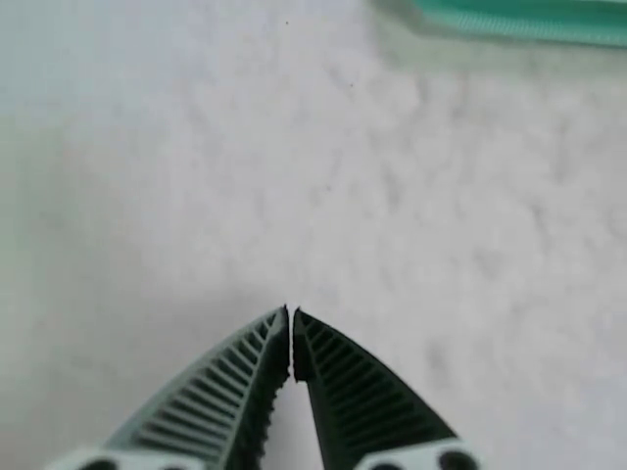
[request] Distance of pixel (x=171, y=180) from the lens? Roughly is fine.
[reply] 180 mm
[request] How far is pixel (x=113, y=264) from me, looking through this camera? Roughly is fine.
[reply] 175 mm
[request] dist pixel (x=445, y=116) to pixel (x=395, y=89)? Roughly is fine.
[reply] 24 mm
[request] Tell me how far into the scene pixel (x=395, y=89) sits, measured from the camera. Roughly is fine.
[reply] 186 mm
[request] Tell me how far into the scene pixel (x=299, y=25) sits, measured from the camera. Roughly is fine.
[reply] 190 mm
[request] How far away does pixel (x=127, y=236) sit from the point where this was shot? Roughly is fine.
[reply] 177 mm
[request] So how far away from us is pixel (x=445, y=116) in this picture? Roughly is fine.
[reply] 186 mm
[request] Range to pixel (x=6, y=332)? Roughly is fine.
[reply] 172 mm
